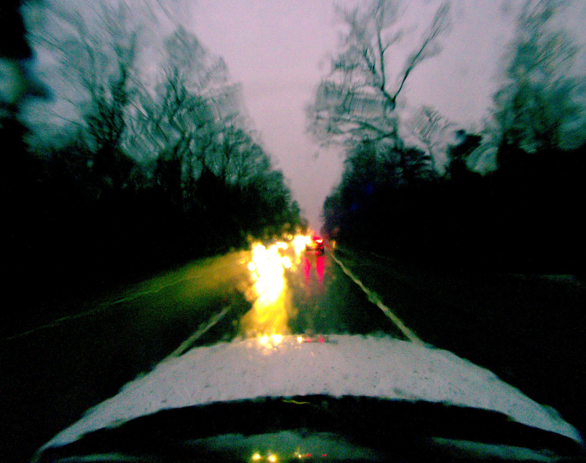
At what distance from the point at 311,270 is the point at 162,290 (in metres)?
13.6

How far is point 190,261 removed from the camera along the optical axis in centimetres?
2220

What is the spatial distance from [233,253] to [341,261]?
835 inches

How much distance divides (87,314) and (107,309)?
58cm

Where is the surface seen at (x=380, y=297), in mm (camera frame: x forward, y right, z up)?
(6227, 2126, -1575)

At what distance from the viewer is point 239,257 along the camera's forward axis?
21.3 m

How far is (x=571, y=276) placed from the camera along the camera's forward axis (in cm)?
834

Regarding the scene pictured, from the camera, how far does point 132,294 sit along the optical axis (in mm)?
7991

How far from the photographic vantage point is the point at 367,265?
13.4 meters

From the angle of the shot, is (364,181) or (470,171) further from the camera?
(364,181)

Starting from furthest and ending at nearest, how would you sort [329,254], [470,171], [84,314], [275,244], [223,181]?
[223,181]
[275,244]
[329,254]
[470,171]
[84,314]

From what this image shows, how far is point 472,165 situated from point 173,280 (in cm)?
1923

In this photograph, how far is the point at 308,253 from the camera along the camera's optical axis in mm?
21586

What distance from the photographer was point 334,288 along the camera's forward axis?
745cm

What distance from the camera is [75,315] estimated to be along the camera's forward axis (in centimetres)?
601

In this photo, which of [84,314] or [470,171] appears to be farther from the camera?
[470,171]

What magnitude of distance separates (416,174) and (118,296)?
22.4 metres

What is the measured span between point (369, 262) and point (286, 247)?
965 centimetres

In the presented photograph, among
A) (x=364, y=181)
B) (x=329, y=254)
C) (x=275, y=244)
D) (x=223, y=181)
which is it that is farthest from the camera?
(x=223, y=181)

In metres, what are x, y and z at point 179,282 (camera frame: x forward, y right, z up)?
(10.53, -4.37, -1.94)

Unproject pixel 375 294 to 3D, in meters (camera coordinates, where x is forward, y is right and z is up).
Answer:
(6.44, 2.09, -1.54)

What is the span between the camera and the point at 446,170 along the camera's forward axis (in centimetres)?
1711
